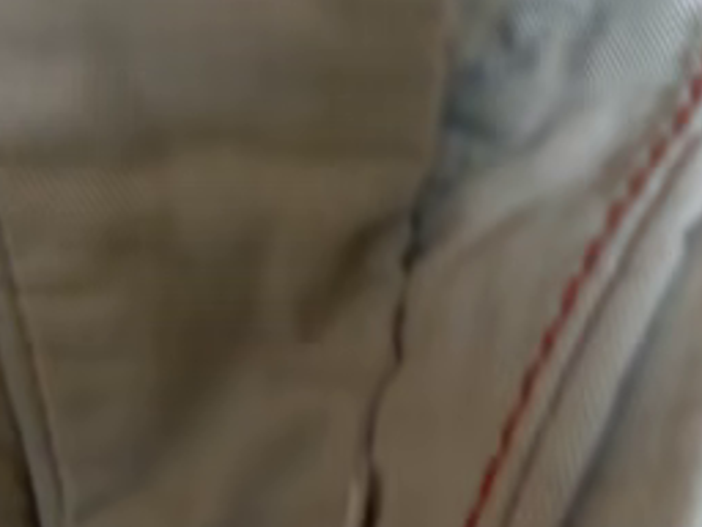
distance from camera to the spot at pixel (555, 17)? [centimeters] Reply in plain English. It's about 10.2 cm away.
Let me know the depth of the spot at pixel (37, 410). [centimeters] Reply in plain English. The depth is 11.1 cm.
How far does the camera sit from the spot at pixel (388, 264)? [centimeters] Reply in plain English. The spot at pixel (388, 264) sits about 10.7 cm away.
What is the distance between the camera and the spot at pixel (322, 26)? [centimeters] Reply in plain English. Depth: 10.9 cm.
